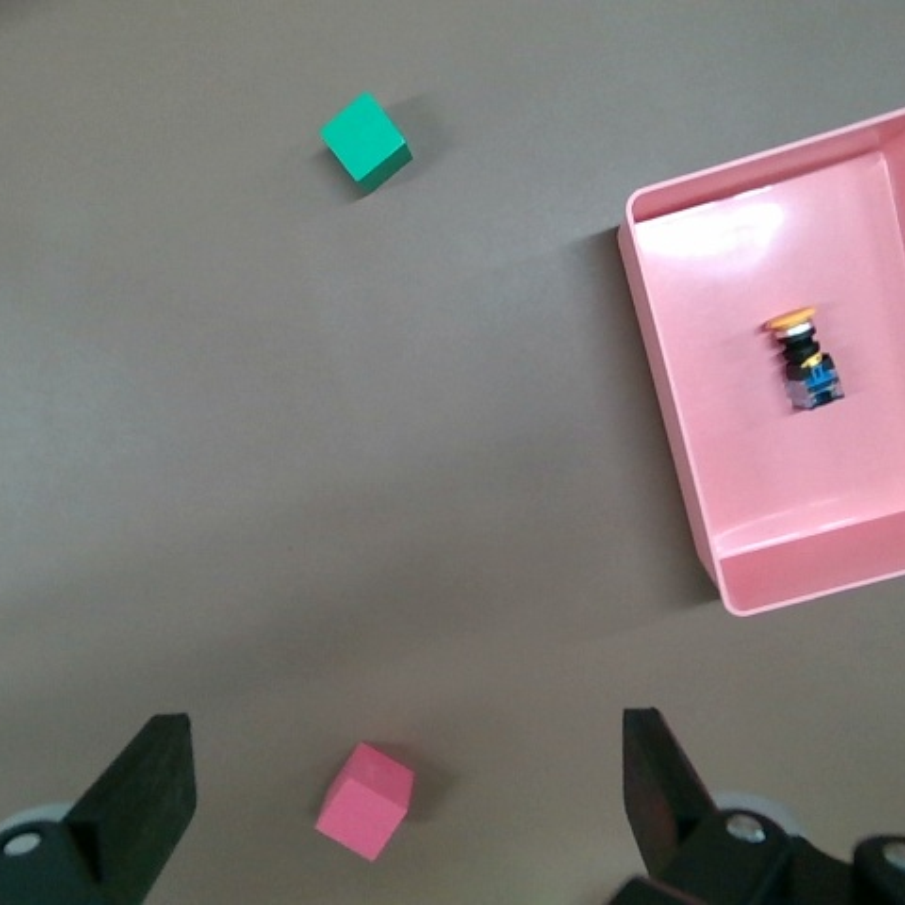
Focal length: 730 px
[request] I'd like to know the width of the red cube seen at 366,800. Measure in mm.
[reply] Approximately 67 mm.
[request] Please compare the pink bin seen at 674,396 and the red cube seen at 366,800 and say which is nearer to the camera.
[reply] The pink bin.
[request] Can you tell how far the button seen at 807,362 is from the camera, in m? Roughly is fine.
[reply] Approximately 0.58 m.
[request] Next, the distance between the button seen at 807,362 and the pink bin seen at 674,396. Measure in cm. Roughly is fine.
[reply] Approximately 13 cm.
